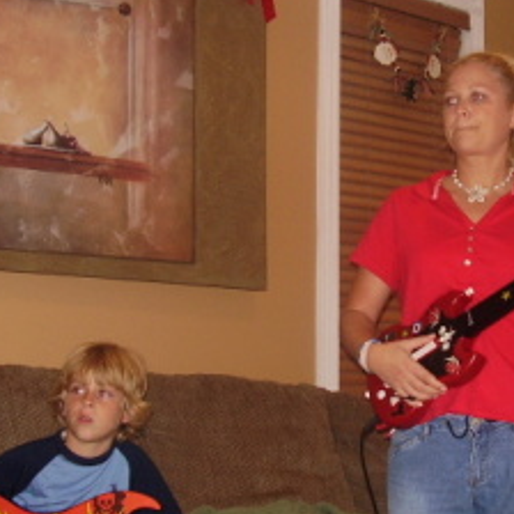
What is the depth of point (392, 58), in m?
4.496
